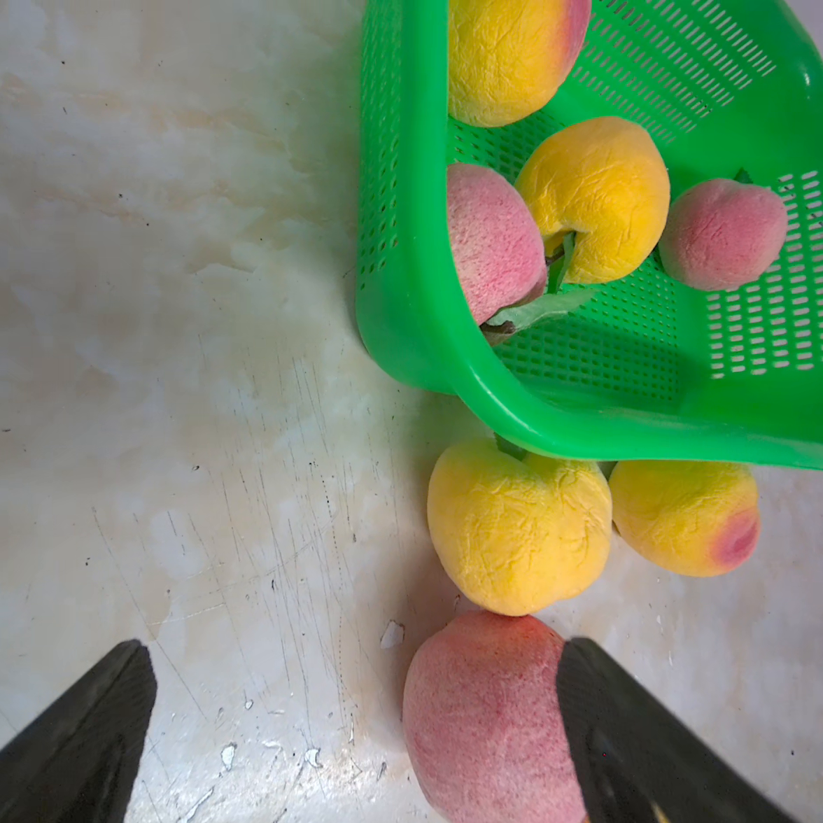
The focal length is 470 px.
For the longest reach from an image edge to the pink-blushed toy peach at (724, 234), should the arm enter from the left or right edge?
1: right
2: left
2

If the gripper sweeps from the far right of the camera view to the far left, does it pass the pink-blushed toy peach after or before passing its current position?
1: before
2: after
1

